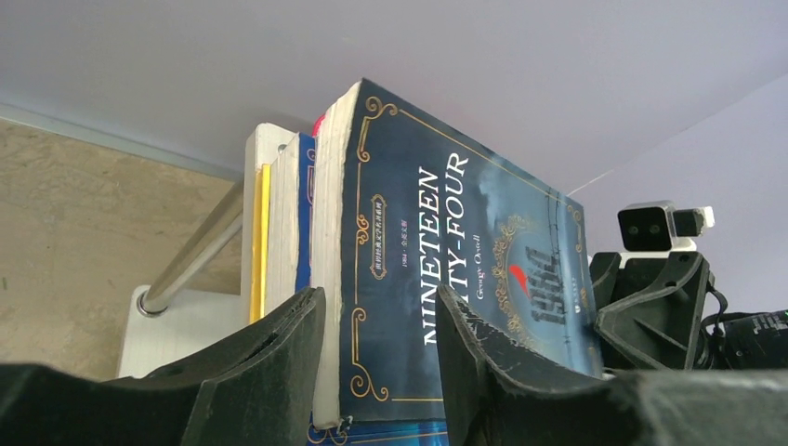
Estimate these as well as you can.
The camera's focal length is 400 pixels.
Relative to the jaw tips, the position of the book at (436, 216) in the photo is higher.
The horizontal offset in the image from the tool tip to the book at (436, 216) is 25mm to the right.
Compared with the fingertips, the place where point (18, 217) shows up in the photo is higher.
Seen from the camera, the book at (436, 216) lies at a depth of 186mm.
